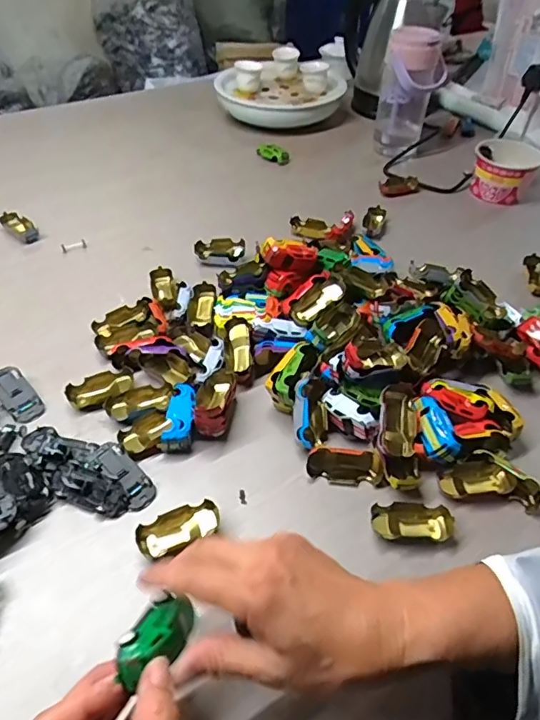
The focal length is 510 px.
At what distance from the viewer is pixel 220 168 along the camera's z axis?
87.5cm

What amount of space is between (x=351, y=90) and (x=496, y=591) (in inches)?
39.00

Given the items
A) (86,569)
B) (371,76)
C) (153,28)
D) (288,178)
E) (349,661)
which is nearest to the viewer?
(349,661)

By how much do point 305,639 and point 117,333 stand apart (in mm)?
391

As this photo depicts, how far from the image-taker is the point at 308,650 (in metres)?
0.263

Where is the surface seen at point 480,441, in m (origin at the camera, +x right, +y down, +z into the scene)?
(0.184, 0.072, 0.445)

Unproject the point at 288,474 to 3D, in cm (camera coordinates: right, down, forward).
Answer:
(1.6, 10.1, 44.9)

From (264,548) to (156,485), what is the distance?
171 millimetres

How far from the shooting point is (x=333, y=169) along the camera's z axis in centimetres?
78.7

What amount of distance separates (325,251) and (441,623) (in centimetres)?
42.9

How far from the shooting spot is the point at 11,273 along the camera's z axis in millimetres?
654

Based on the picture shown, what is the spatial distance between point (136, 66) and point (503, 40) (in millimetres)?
1612

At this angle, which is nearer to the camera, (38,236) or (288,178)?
(38,236)

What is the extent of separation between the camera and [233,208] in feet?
2.524

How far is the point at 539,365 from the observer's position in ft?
1.681

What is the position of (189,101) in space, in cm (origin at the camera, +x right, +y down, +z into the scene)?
(-17.5, -56.3, 110.5)

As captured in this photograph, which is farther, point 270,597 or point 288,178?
point 288,178

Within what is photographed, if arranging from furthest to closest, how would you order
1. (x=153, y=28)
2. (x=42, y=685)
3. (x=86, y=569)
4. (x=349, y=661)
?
(x=153, y=28) → (x=86, y=569) → (x=42, y=685) → (x=349, y=661)

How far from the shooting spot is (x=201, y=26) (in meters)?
2.162

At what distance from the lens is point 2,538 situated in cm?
39.4

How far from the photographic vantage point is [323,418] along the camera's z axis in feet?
1.551

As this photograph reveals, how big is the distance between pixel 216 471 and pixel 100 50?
91.12 inches

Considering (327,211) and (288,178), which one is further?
(288,178)
